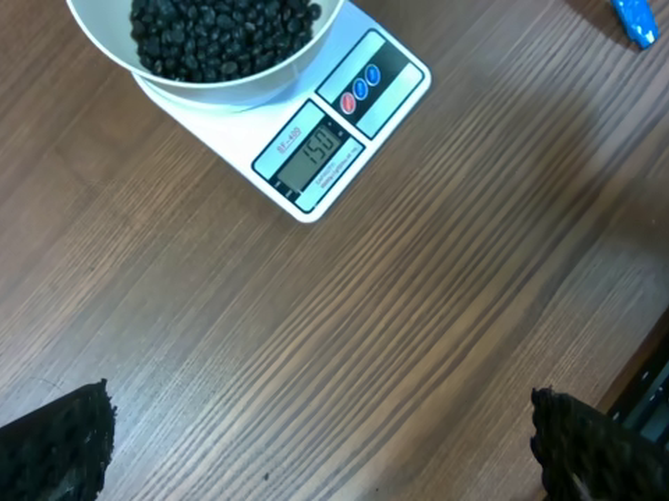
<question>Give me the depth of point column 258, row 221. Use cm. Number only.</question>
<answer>34.2</answer>
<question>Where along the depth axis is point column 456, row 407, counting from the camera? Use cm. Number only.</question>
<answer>33.5</answer>
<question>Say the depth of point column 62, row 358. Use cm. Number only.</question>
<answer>32.9</answer>
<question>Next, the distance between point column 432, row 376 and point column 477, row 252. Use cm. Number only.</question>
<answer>9.9</answer>
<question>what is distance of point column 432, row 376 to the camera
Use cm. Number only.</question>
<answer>33.6</answer>
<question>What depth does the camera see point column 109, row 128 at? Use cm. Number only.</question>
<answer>34.5</answer>
